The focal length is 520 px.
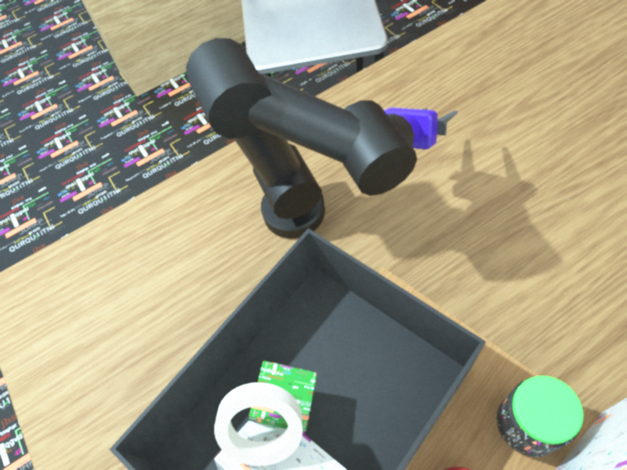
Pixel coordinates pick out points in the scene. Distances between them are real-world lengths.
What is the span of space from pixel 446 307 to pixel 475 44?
63.3 centimetres

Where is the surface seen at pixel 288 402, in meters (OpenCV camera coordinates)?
(-0.030, 0.203, 0.626)

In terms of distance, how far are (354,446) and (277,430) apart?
0.394ft

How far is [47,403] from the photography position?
31.95 inches

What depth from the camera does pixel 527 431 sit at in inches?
24.86

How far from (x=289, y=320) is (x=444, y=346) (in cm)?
24.6

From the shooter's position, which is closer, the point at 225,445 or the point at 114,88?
the point at 225,445

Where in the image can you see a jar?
[539, 416]

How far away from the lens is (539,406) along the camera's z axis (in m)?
0.642

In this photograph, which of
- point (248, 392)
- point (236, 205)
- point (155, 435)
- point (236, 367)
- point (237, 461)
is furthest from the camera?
point (236, 205)

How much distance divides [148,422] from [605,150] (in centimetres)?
90.2

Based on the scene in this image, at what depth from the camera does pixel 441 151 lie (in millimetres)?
990

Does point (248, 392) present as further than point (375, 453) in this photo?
No

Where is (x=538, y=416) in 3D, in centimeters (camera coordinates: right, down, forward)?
(27.7, 22.4, 63.6)

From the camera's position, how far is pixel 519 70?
1.080m

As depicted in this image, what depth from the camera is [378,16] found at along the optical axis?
5.398 ft

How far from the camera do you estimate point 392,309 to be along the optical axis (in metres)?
0.794

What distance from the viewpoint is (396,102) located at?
3.502 feet
